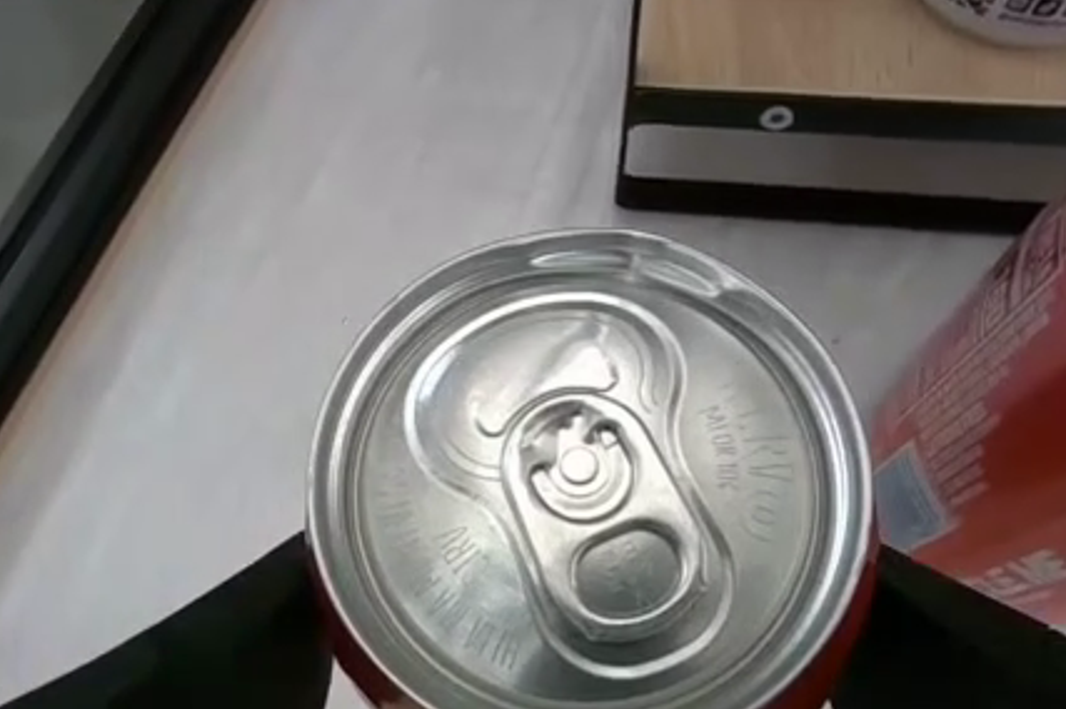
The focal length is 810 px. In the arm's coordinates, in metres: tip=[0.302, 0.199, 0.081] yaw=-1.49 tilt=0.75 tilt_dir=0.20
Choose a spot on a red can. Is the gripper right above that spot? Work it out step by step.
Red can: at (595, 545)
Where the gripper would land: (553, 564)
Gap right in the image ≈ 0.005 m
Gap up in the image ≈ -0.005 m (as if seen from straight overhead; perspective puts the point's pixel above the landing spot)
Image right, in the arm's axes = (cos(yaw), sin(yaw)) = (cos(-1.49), sin(-1.49)) = (0.081, -0.997)
Image up, in the arm's axes = (-sin(yaw), cos(yaw)) = (0.997, 0.081)
Move = gap right * image right + gap up * image up = 0.005 * (0.081, -0.997) + (-0.005) * (0.997, 0.081) = (-0.005, -0.005) m
Goal = tip + move = (0.302, 0.199) + (-0.005, -0.005) = (0.297, 0.194) m
Length of the move = sqrt((-0.005)^2 + (-0.005)^2) = 0.007 m
Lined up (within 0.02 m)? 0.007 < 0.02, so yes
